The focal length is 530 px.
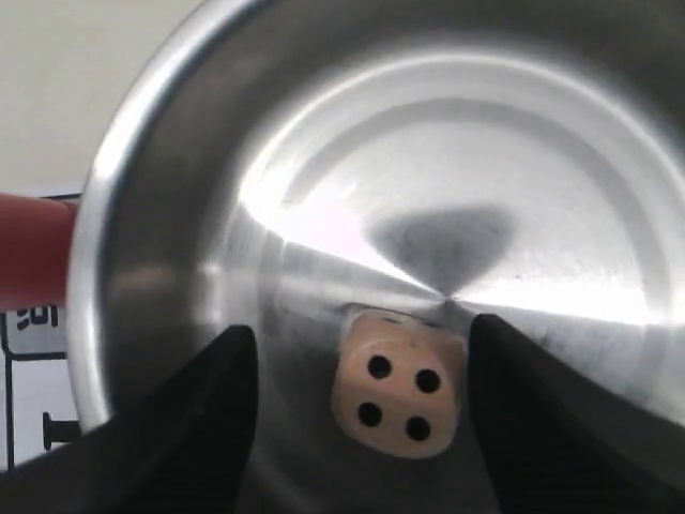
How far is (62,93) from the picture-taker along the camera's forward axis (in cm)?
18.0

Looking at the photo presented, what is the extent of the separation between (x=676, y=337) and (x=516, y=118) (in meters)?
0.073

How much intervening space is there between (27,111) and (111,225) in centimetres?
8.6

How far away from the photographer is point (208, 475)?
83mm

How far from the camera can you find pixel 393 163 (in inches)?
6.22

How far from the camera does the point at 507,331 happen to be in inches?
4.15

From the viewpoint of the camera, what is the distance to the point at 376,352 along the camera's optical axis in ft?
0.389

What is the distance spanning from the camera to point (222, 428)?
91 mm

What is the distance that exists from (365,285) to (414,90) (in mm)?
60

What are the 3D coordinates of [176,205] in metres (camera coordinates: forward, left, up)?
(0.143, 0.045, 0.008)

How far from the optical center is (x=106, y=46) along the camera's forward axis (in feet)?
0.586

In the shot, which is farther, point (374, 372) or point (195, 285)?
point (195, 285)

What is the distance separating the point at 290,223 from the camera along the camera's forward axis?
0.529ft

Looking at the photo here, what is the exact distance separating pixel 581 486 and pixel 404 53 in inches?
4.75

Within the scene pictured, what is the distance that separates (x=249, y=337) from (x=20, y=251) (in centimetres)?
7.3

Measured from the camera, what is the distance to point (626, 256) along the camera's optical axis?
0.478ft

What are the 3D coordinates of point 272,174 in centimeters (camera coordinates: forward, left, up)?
(16.0, 2.1, 1.9)

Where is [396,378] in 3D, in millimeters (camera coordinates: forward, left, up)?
(117, -12, -32)

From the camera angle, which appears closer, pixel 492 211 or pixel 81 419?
pixel 81 419

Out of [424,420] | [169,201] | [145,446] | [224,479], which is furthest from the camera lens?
[169,201]

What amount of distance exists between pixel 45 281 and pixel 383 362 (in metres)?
0.099

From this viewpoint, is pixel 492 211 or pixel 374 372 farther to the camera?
pixel 492 211

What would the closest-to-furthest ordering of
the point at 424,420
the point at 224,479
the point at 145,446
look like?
the point at 145,446, the point at 224,479, the point at 424,420
